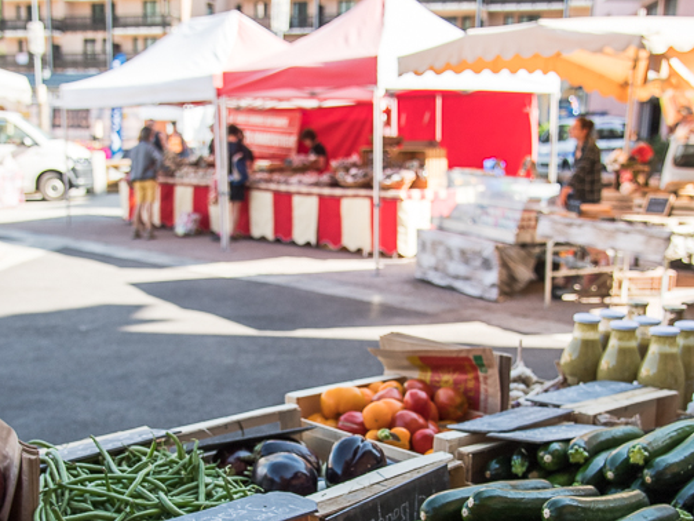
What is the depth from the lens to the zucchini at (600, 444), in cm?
297.3
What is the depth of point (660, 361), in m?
3.861
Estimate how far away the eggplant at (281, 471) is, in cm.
302.9
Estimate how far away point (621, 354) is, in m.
4.082
